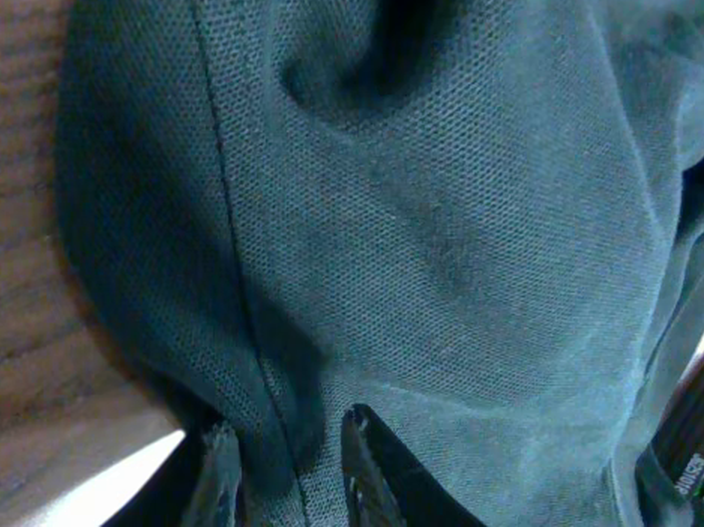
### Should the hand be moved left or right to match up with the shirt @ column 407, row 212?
right

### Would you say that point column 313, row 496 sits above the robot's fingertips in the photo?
no

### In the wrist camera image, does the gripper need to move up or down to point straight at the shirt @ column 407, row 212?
up

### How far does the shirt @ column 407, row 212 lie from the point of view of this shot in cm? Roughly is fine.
10

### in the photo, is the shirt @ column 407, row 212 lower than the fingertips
no

